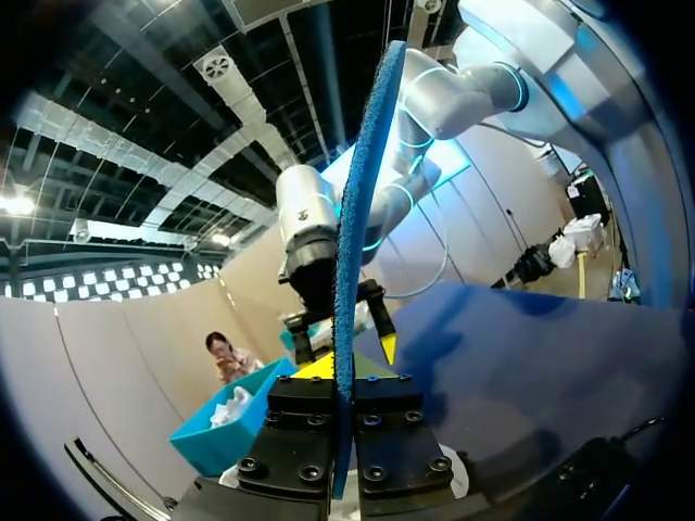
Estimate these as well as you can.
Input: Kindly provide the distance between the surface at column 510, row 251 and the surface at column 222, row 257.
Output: 8.58 m
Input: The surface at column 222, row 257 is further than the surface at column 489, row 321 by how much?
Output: 7.29 m
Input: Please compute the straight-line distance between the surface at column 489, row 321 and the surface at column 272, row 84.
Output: 4.94 m
